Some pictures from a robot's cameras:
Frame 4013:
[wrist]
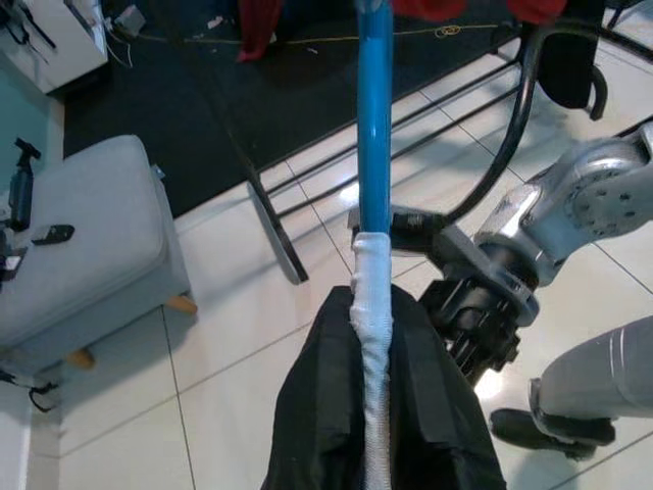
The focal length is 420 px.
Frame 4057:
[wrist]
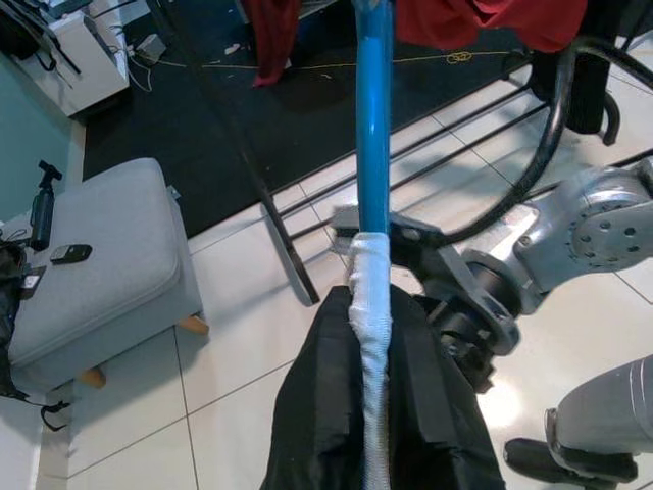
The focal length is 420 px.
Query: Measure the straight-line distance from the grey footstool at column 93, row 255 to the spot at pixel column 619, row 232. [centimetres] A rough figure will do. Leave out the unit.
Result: 103
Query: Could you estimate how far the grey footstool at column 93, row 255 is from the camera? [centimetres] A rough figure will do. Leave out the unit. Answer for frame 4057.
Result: 96
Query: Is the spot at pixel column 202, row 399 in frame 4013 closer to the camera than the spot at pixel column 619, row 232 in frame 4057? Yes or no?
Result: No.
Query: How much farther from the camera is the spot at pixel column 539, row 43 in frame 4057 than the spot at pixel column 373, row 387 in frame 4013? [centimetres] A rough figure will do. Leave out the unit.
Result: 88
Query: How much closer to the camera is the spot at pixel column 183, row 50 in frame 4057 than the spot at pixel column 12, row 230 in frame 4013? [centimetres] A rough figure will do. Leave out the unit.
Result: 20
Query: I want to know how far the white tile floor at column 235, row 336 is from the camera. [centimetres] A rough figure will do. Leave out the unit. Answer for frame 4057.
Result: 114
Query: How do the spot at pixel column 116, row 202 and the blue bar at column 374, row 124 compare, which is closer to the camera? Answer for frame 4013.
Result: blue bar at column 374, row 124
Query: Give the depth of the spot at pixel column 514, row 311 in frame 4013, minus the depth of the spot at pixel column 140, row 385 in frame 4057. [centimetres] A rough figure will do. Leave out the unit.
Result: -87
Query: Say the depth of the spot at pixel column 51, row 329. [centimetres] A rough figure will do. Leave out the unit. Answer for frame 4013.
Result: 91
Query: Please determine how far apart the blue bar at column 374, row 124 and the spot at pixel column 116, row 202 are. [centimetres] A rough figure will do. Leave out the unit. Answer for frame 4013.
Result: 104
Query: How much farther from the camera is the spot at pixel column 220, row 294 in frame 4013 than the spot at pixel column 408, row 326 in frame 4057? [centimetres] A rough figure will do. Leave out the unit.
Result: 110
